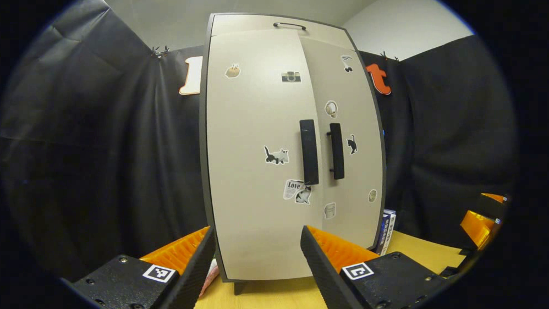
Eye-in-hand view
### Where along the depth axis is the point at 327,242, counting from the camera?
11.6 centimeters

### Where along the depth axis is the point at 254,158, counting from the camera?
34.3 centimeters

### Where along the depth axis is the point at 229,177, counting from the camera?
33.5 centimeters

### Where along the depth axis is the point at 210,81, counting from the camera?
34.4 centimeters

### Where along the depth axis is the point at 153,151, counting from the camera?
73.0 centimeters

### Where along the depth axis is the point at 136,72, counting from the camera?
56.3 centimeters

